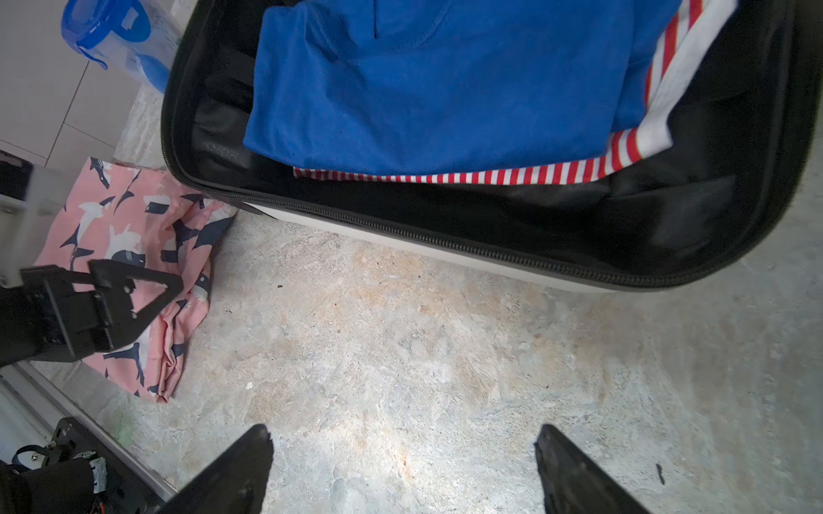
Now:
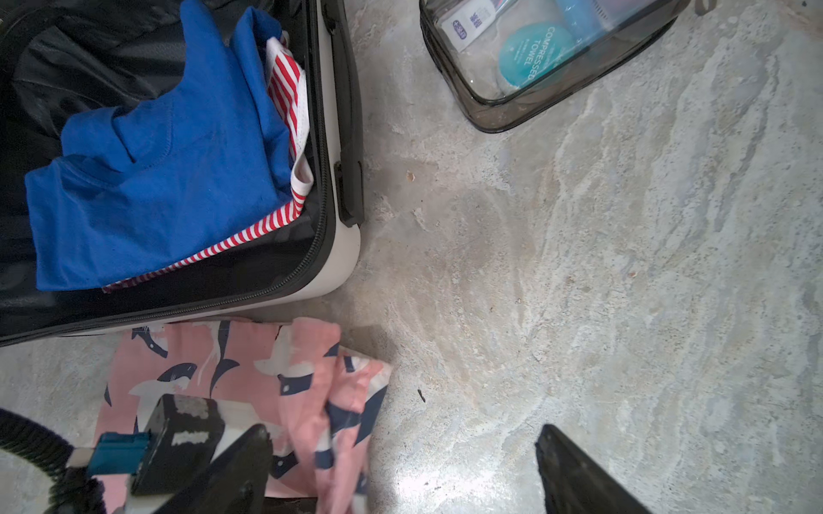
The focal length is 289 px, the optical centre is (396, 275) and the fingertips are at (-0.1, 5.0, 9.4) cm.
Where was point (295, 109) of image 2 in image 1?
[681, 33]
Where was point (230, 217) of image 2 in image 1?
[517, 148]
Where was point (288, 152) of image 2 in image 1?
[645, 89]
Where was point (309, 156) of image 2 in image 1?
[681, 107]
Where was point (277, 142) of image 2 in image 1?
[640, 67]
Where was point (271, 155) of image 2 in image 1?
[627, 83]
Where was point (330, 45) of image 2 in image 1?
out of view
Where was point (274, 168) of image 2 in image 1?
[621, 103]
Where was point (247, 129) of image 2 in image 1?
[601, 38]
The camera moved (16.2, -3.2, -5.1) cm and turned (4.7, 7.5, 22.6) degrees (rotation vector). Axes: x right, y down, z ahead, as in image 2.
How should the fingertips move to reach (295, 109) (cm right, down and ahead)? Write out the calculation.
Same point in image 1: (681, 33)
Lens distortion: small
Without the rotation = (681, 33) rotated by (-4.7, -7.5, -22.6) degrees = (511, 20)
Parallax in x = 511 - 295 = 216 px
Pixels from centre = 511 - 396 = 115 px
Depth = (focal length * move right - pixels from centre * move ahead) / parallax = (289 * 16.2 - 115 * (-5.1)) / 216 = (4681.8 - (-586.5)) / 216 = 5268.3 / 216 = 24.4 cm
Right of the camera: about -8.6 cm
Down from the camera: about -13.2 cm
From the fingertips = (right, down, depth) - fingertips = (-8.6, -13.2, 24.4) - (-0.1, 5.0, 9.4) = (-8.5, -18.2, 15.0) cm
Is that point where the fingertips would close? no
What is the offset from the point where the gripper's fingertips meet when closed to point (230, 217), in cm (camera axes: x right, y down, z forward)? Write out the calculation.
Same point in image 1: (517, 148)
Lens distortion: small
Without the rotation = (517, 148) rotated by (-4.7, -7.5, -22.6) degrees = (423, 152)
Parallax in x = 423 - 230 = 193 px
Pixels from centre = 423 - 396 = 27 px
Depth = (focal length * move right - pixels from centre * move ahead) / parallax = (289 * 16.2 - 27 * (-5.1)) / 193 = (4681.8 - (-137.7)) / 193 = 4819.5 / 193 = 25.0 cm
Right of the camera: about -14.4 cm
Down from the camera: about -4.8 cm
From the fingertips = (right, down, depth) - fingertips = (-14.4, -4.8, 25.0) - (-0.1, 5.0, 9.4) = (-14.3, -9.8, 15.6) cm
Is that point where the fingertips would close? no
